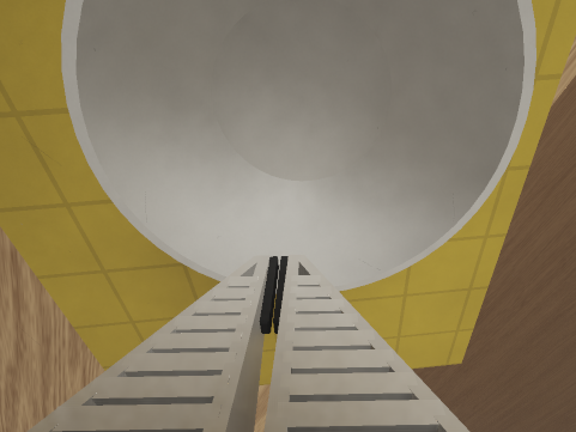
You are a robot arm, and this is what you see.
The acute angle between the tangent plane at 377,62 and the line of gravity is 90°.
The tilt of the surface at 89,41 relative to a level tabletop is 88°.
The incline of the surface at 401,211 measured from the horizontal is 72°.
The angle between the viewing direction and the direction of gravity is 34°.
